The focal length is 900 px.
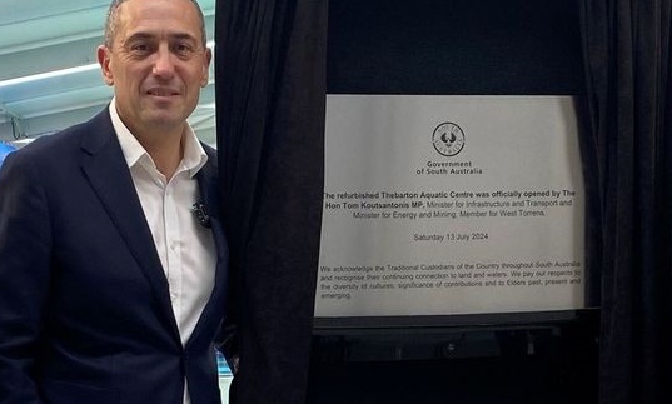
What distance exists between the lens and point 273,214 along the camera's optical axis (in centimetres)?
165

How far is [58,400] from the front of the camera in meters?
1.56

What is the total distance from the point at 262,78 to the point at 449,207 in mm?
456

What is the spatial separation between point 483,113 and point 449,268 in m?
0.32

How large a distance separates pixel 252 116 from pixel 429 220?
414 millimetres

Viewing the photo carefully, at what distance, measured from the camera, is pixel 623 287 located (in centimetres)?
174

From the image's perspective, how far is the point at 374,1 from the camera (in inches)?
70.5

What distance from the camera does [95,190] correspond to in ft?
5.27

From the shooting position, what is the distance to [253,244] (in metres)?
1.66

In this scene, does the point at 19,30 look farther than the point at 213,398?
Yes

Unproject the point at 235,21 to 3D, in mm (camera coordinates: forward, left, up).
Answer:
(1652, 185, 334)

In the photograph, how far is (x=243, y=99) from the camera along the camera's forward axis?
5.43ft

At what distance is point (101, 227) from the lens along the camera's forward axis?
1.59 m

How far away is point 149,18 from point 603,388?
1.12m

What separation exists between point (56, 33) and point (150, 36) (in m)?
8.57

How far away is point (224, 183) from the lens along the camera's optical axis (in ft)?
5.54

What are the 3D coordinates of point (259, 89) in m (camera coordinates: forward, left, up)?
(1.65, 0.14, 0.21)

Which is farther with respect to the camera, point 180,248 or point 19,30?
point 19,30

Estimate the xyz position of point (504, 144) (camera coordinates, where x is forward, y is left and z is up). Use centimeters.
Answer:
(181, -34, 12)

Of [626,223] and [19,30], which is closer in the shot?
[626,223]

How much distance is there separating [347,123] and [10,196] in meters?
0.64
